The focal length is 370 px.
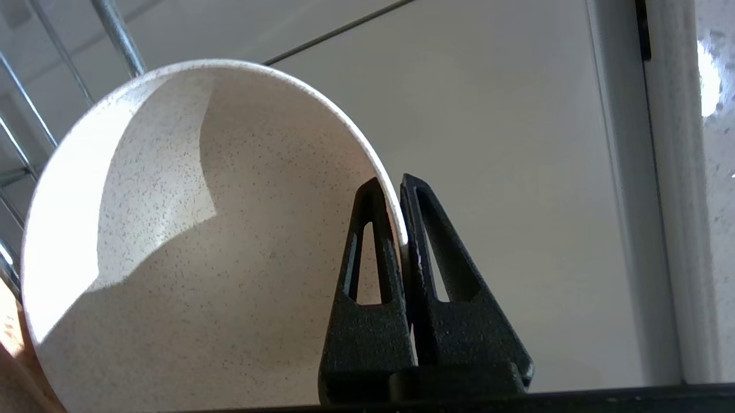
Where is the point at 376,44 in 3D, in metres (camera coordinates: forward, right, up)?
(0.229, 0.006, 0.102)

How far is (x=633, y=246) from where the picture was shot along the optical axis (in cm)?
23.6

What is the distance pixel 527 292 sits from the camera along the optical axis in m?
0.270

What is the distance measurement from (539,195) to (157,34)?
0.932 ft

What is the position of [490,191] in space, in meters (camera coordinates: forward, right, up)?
(0.248, 0.082, 0.012)

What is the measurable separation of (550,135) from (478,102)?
0.047 metres

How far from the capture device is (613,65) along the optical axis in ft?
0.653

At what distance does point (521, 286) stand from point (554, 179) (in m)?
0.083

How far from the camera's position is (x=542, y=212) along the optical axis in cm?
24.4

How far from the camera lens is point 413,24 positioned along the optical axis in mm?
219

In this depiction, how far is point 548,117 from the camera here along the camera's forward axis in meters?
0.220

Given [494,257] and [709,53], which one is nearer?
[709,53]

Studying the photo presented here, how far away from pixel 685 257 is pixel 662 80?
0.104 meters

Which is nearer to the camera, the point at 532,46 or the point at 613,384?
the point at 532,46

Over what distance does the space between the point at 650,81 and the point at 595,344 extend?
18.5cm

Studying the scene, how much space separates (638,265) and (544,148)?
0.330ft

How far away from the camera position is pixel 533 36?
205 mm

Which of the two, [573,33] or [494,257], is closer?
[573,33]

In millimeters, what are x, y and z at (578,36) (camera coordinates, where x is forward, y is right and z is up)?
(198, 113, 92)

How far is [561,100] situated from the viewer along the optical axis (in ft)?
0.700

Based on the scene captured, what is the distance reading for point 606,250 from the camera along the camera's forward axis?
0.242 meters
